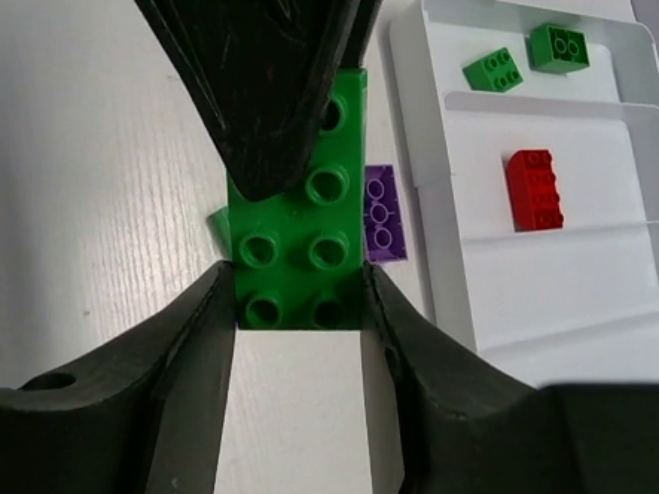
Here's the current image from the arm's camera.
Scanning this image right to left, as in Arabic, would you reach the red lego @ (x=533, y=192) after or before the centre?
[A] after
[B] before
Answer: B
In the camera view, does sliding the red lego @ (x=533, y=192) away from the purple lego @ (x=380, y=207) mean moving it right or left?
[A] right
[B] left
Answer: A
